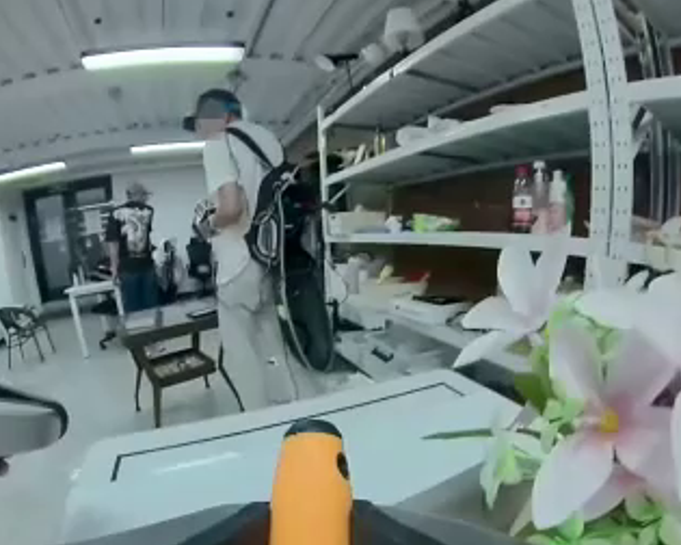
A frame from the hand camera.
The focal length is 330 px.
lens-to-point at (x=119, y=195) distance	5.1 m
the point at (x=476, y=85) camera range	1.7 m
farthest of the point at (x=102, y=340) and the point at (x=288, y=100)	the point at (x=288, y=100)
